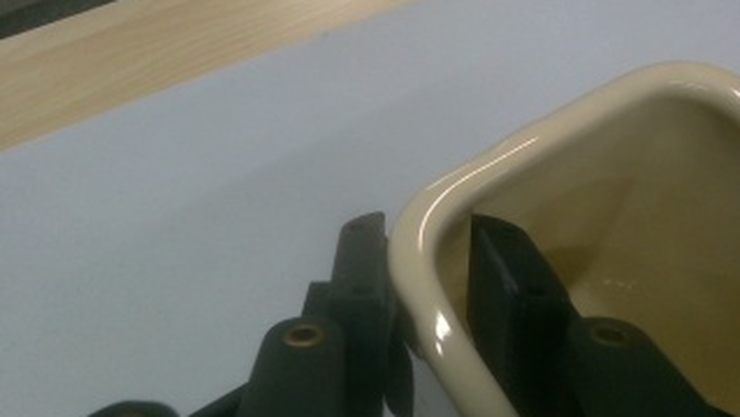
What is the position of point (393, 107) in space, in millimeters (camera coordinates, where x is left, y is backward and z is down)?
(-12, -248, -49)

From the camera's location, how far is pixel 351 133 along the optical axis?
24.1 centimetres

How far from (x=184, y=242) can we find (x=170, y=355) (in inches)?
1.91

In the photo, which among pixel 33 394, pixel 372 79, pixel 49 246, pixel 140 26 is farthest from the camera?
pixel 140 26

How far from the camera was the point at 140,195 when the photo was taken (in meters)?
0.23

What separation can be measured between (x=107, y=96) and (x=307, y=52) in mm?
116

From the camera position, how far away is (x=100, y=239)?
22.1cm

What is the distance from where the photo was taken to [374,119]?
9.63 inches

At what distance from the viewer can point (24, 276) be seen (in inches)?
8.44

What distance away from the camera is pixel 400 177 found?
23.1 cm

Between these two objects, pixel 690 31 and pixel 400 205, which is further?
pixel 690 31

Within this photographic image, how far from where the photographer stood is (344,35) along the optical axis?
0.879ft

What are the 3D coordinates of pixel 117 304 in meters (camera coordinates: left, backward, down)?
(0.105, -0.208, 0.040)

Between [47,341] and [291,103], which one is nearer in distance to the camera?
[47,341]

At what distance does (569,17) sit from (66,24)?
29.1 cm

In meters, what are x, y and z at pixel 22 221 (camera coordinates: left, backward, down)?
(0.155, -0.225, 0.006)

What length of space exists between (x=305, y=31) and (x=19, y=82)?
0.16 meters

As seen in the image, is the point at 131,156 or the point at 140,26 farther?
the point at 140,26

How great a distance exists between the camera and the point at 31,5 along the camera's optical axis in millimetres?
1203

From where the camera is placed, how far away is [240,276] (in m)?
0.21

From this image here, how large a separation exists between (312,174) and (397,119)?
50mm

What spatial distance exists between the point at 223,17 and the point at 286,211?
150 mm

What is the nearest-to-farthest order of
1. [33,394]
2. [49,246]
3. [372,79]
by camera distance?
[33,394] → [49,246] → [372,79]
